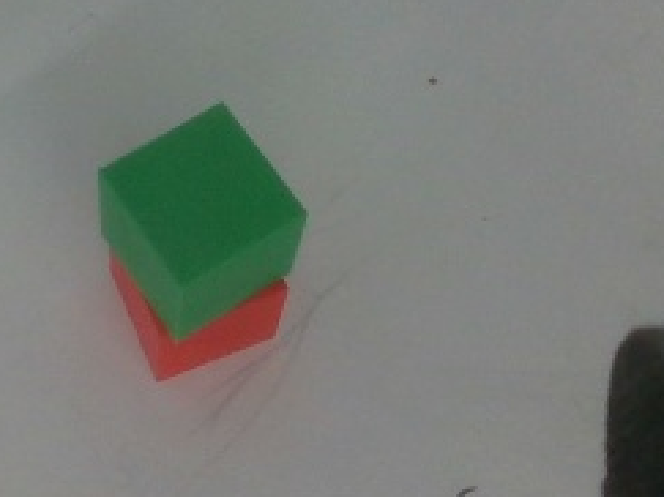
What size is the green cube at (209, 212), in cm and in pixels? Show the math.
Actual size ≈ 6.4 cm
Edges: (123, 267), (275, 170)
Size in pixels = √((275 - 123)² + (267 - 170)²) = 180 px
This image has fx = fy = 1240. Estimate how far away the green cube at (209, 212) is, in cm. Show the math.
Depth = focal length × actual size / size in pixels = 1240 × 6.4 / 180 = 44.1 cm
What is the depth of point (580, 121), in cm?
55.0
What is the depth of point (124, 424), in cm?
48.0
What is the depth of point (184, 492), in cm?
46.7
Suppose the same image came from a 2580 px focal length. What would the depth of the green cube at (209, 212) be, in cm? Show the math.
Depth = focal length × actual size / size in pixels = 2580 × 6.4 / 180 = 91.7 cm
